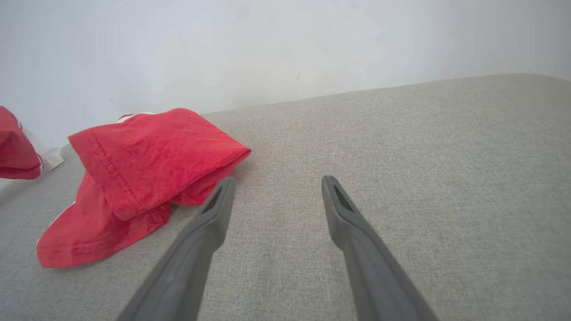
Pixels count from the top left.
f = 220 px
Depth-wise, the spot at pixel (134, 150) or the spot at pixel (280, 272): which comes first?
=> The spot at pixel (280, 272).
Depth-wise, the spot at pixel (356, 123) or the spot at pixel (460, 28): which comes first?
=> The spot at pixel (356, 123).
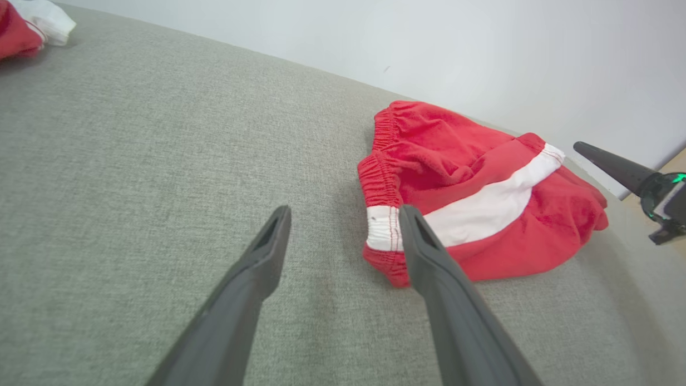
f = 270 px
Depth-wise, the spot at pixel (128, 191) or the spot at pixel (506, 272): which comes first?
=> The spot at pixel (128, 191).
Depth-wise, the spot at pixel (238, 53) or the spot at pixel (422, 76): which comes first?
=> The spot at pixel (238, 53).
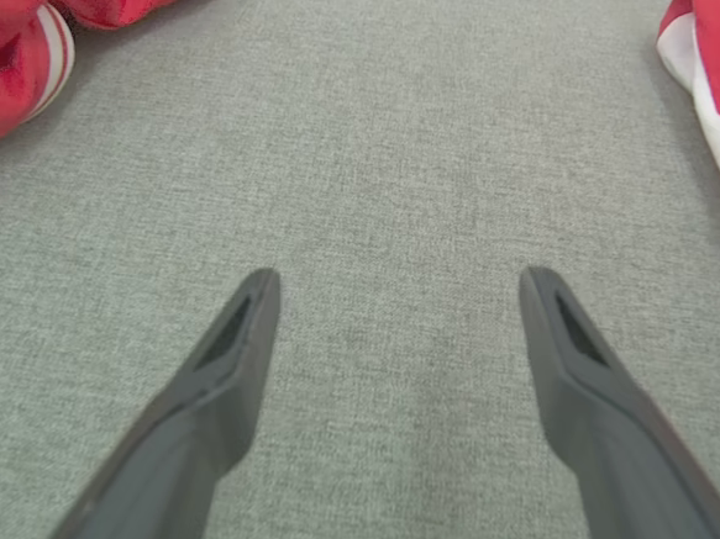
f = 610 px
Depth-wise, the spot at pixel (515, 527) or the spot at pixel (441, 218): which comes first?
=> The spot at pixel (515, 527).
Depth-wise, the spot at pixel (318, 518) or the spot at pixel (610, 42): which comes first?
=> The spot at pixel (318, 518).
